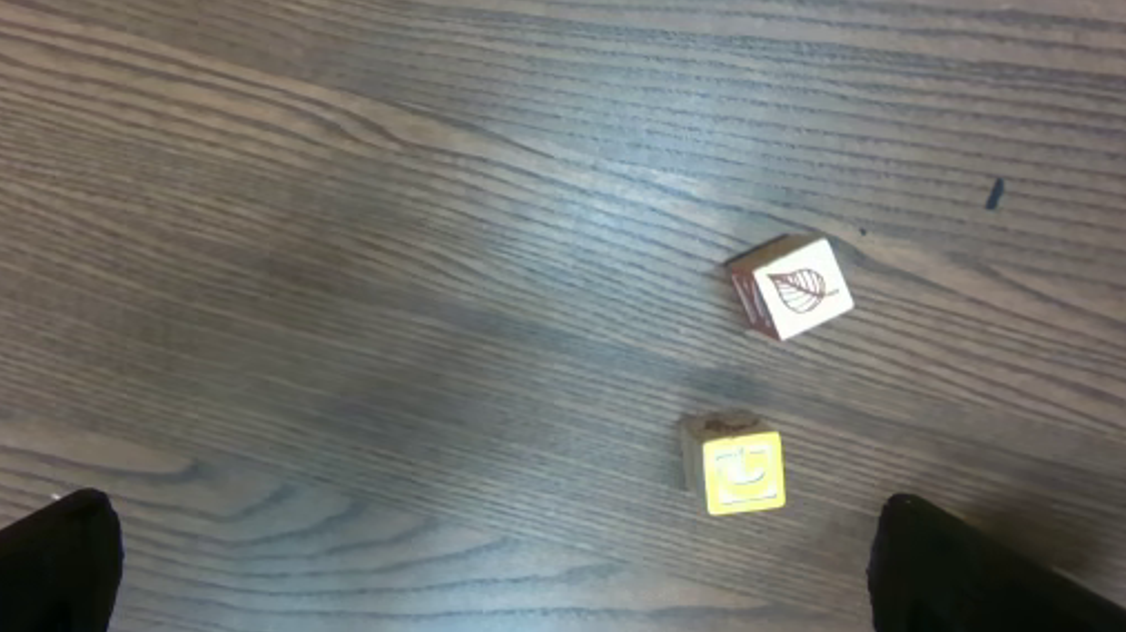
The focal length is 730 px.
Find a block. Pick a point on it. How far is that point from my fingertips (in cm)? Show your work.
Where the fingertips would meet: at (479, 533), depth ~ 9.5 cm
Block: at (786, 277), depth ~ 26.9 cm
Ahead = object depth - fingertip depth = 26.9 - 9.5 = 17.4 cm
Right of the fingertips ~ 11.3 cm
Down from the fingertips ~ -3.4 cm
Straight-line distance = sqrt(ahead**2 + right**2 + down**2) = sqrt(17.4**2 + 11.3**2 + (-3.4)**2) = 21.0 cm
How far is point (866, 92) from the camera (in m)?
0.292
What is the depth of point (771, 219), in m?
0.297
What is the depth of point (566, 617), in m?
0.310
